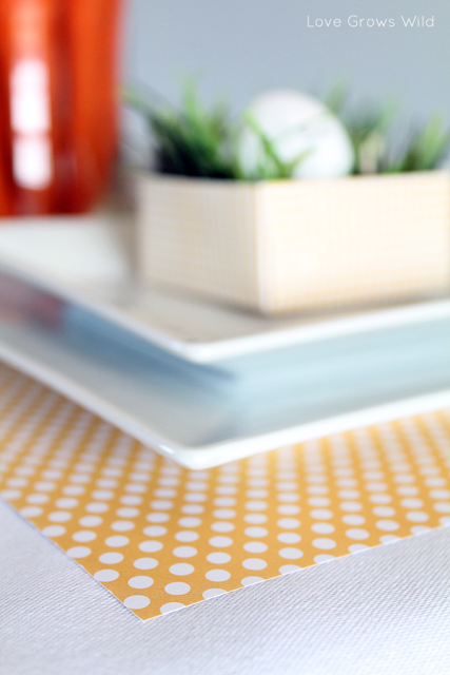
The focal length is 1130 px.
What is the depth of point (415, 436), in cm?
47.1
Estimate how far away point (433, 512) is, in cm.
40.3
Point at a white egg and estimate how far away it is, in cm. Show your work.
Location: (297, 135)
Endpoints: (246, 114), (353, 155)
Span in the image = √((353 - 246)² + (155 - 114)²) = 115 px
Actual span ≈ 5.2 cm
Distance = focal length · actual span / span in the image = 1130 · 5.2 / 115 = 51.1 cm
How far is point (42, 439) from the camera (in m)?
0.471
